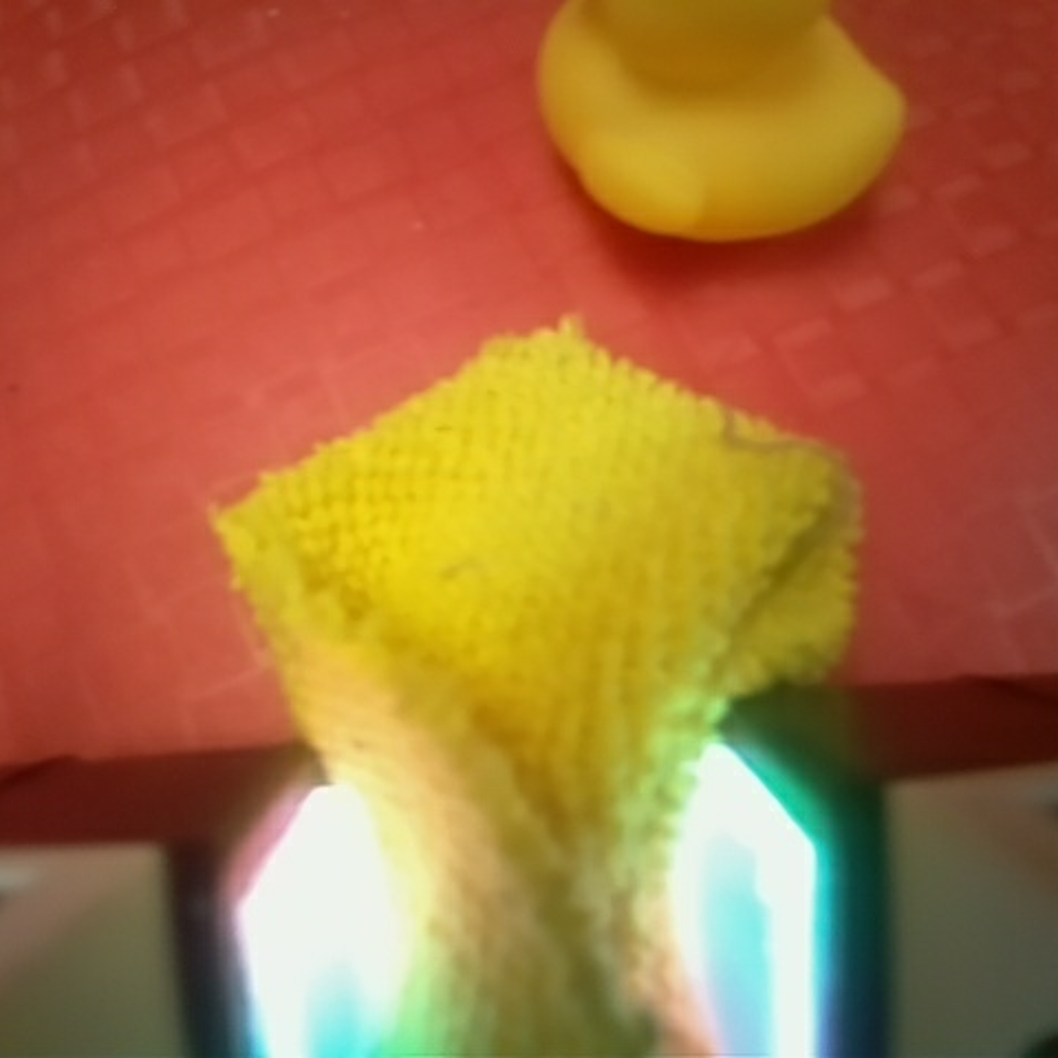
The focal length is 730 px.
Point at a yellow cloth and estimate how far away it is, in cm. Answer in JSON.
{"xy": [516, 589], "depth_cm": 6.0}
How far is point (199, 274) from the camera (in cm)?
7.8
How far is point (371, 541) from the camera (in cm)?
6.3
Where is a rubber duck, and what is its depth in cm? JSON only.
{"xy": [717, 120], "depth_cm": 6.1}
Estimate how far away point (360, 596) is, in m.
0.06
